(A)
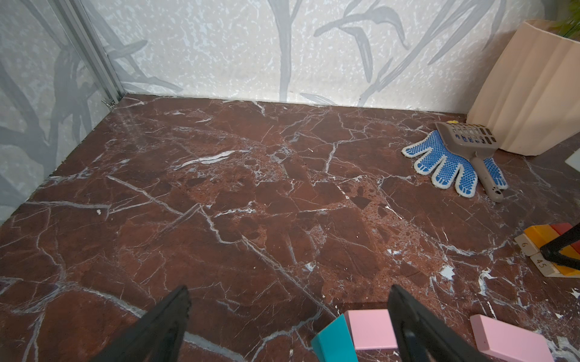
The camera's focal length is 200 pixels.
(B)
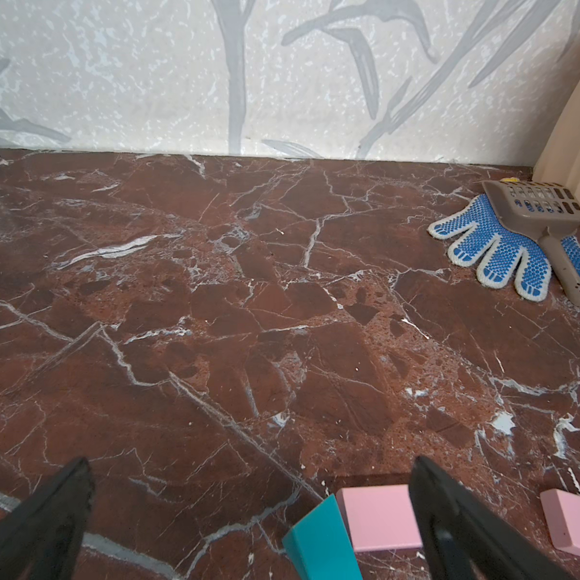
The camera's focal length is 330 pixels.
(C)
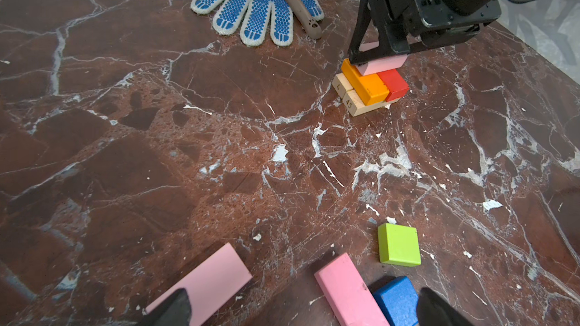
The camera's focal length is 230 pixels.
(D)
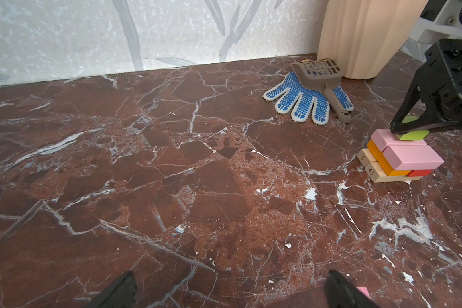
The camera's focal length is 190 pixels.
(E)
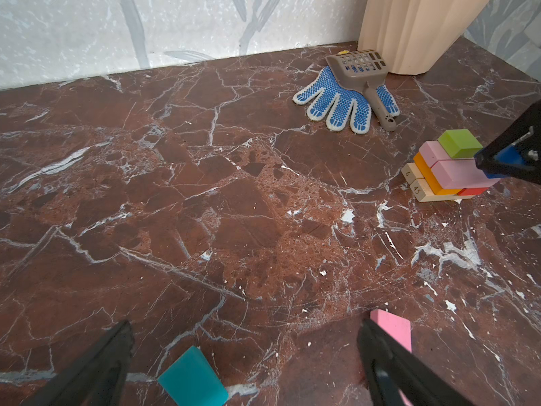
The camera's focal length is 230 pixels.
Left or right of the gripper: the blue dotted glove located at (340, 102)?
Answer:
Right
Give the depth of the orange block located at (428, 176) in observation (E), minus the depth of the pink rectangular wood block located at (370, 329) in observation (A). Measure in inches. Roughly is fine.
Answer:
4 inches
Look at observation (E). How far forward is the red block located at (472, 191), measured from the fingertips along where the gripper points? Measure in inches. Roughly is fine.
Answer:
About 7 inches
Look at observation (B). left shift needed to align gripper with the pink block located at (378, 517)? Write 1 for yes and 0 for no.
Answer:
0
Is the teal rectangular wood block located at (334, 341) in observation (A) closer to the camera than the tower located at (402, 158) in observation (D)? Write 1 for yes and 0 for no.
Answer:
1
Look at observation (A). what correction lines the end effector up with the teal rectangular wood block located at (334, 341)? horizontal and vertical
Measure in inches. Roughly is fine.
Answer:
2 inches to the right, 4 inches down
